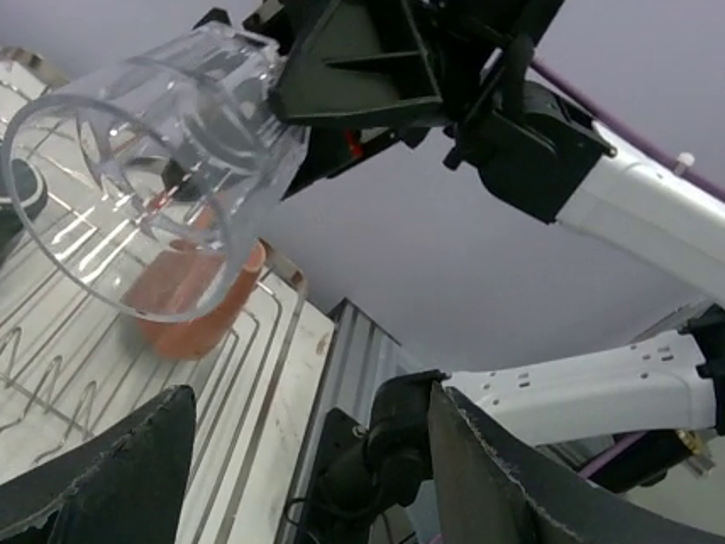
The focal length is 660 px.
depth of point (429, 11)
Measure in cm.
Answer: 35.6 centimetres
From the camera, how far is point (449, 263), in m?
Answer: 0.811 metres
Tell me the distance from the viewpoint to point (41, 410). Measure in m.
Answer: 0.456 metres
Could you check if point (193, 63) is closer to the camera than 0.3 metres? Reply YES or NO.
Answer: YES
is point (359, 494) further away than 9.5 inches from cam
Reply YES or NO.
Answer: YES
